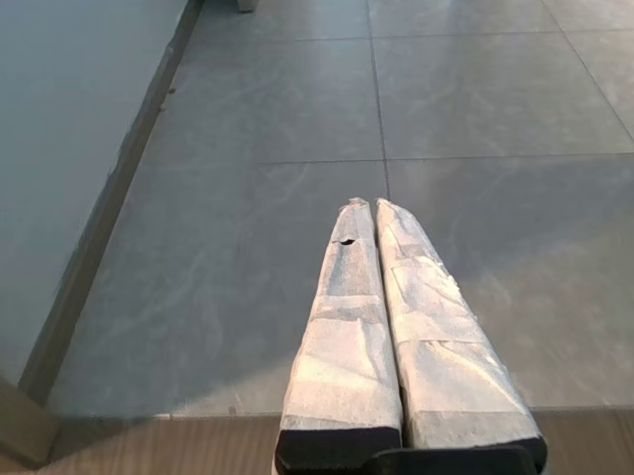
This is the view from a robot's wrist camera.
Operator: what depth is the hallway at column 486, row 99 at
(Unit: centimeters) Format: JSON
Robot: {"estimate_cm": 133.1}
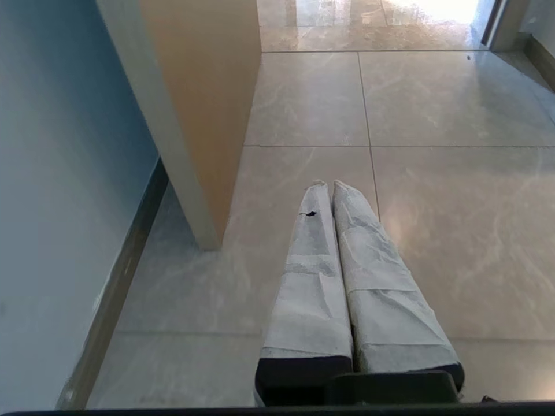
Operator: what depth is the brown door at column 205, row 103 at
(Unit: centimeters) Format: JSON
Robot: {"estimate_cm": 81.3}
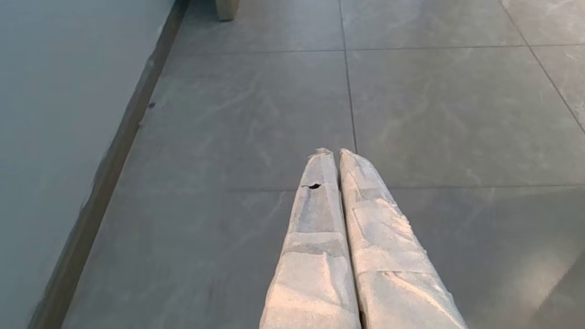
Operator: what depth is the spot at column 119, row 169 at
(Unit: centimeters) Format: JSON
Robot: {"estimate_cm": 108.0}
